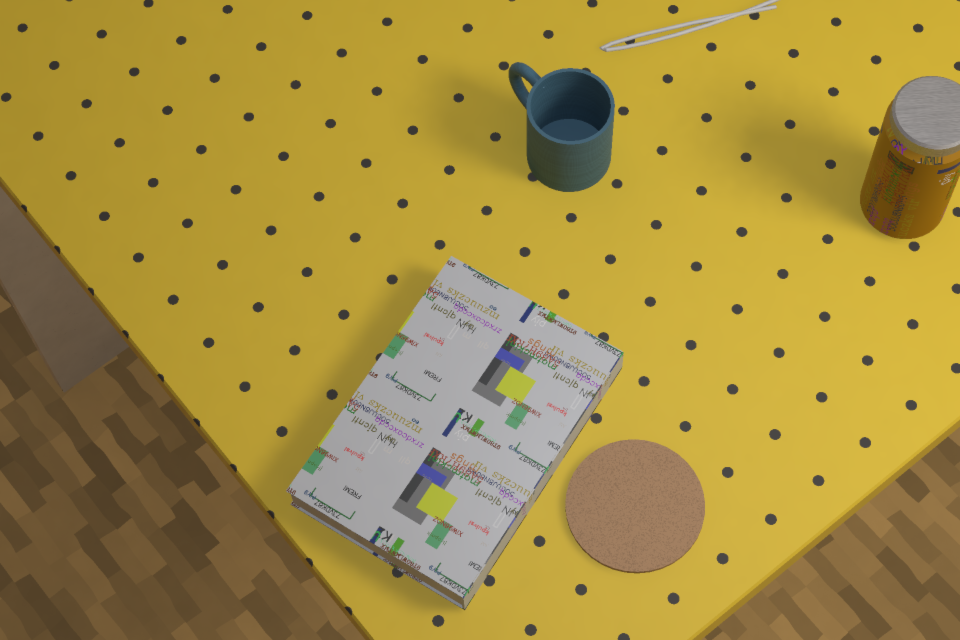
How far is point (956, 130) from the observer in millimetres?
1417

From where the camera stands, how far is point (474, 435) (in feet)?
4.759

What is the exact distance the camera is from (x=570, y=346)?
58.19 inches

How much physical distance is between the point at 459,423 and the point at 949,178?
0.401 meters

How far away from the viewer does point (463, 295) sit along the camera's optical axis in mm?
1497

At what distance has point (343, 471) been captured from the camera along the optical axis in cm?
144.1

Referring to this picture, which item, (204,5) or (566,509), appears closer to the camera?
(566,509)

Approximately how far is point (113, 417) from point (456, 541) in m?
1.039

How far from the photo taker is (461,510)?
56.18 inches

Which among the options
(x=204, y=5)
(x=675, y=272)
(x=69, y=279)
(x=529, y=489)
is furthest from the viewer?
(x=69, y=279)

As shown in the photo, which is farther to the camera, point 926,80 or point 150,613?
point 150,613

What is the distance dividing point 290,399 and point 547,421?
0.198 m

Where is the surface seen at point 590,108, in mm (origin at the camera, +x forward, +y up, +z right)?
(1564, 166, 87)

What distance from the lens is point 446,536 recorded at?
1.419 metres

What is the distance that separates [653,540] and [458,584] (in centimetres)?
14.8

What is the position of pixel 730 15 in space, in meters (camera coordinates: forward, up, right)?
(1.627, 0.249, 0.205)

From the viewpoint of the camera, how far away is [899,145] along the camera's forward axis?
1433mm
